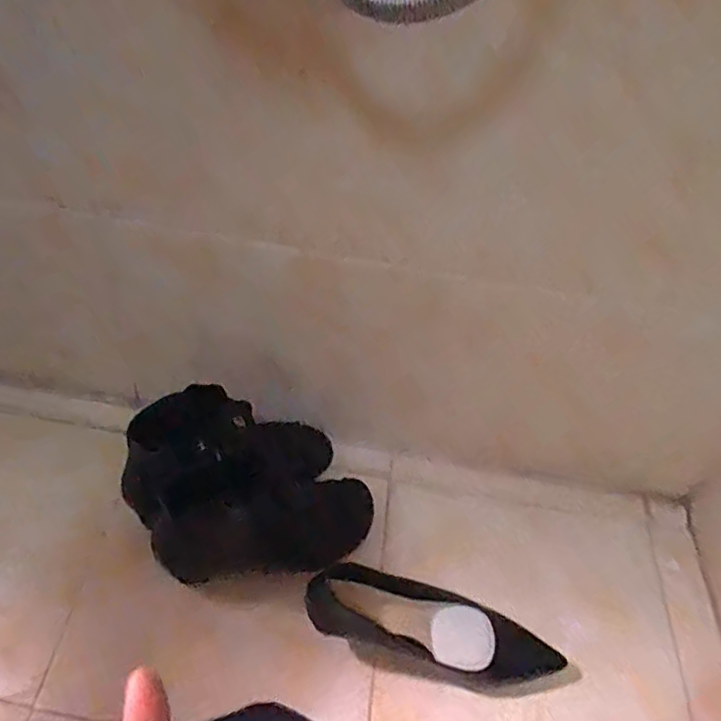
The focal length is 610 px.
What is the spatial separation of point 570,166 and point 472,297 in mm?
139

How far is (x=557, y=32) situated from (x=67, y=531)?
0.60m

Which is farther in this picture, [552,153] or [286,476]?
[286,476]

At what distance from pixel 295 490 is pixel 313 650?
154 millimetres

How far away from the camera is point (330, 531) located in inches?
25.02

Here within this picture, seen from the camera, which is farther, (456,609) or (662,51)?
(456,609)

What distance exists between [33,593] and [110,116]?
447 mm

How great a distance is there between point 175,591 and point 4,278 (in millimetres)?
377

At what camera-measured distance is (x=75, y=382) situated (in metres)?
0.70

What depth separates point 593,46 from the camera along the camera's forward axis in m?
0.43

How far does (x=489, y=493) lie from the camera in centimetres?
74.7

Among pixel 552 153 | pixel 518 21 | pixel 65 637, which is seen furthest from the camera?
pixel 65 637

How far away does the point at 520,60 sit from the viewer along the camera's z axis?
439 millimetres

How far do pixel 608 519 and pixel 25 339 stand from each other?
70.4cm

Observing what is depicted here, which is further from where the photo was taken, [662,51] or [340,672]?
[340,672]

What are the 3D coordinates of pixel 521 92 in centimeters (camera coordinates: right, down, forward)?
(11.4, -19.3, 45.9)

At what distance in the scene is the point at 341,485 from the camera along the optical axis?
26.18 inches

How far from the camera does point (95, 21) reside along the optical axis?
1.100 feet

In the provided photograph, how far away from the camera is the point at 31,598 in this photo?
0.56m

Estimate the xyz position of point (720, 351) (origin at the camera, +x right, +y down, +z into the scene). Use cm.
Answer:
(33.2, -0.8, 60.3)

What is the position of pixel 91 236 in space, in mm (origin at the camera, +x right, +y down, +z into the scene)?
(-262, -120, 570)

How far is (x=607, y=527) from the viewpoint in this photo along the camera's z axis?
717mm

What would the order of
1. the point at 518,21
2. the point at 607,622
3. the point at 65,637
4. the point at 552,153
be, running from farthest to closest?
1. the point at 607,622
2. the point at 65,637
3. the point at 552,153
4. the point at 518,21
